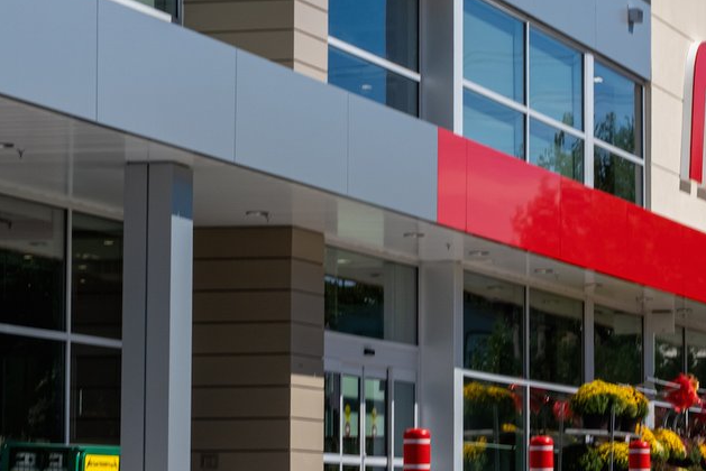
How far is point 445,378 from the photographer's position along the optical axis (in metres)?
26.5

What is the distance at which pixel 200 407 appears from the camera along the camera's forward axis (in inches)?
925

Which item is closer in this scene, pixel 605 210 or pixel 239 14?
pixel 239 14

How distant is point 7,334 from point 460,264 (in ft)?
23.2

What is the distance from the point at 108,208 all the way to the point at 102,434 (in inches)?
91.1

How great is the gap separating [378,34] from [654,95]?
321 inches

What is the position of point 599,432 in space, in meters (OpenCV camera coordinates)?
(3.15, 2.52, 28.59)

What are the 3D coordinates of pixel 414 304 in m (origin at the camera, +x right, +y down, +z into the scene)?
(0.73, 0.82, 26.73)

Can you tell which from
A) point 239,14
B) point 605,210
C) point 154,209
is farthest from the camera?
point 605,210

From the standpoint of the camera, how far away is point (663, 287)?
2946 cm

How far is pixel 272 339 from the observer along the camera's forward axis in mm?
23227

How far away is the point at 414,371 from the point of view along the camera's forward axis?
26.5 meters

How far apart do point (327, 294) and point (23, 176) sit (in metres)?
4.94

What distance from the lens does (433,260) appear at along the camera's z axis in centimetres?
2671

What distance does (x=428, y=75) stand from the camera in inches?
1015

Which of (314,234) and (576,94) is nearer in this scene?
(314,234)

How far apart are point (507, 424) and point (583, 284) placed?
7.65ft

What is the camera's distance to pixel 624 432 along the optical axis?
28.9m

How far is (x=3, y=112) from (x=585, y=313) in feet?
50.3

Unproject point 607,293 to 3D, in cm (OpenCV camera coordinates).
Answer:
(350, 80, 3077)

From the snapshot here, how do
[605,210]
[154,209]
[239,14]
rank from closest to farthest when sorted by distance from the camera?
[154,209]
[239,14]
[605,210]

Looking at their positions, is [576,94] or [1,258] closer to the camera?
[1,258]

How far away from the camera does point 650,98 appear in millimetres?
31865
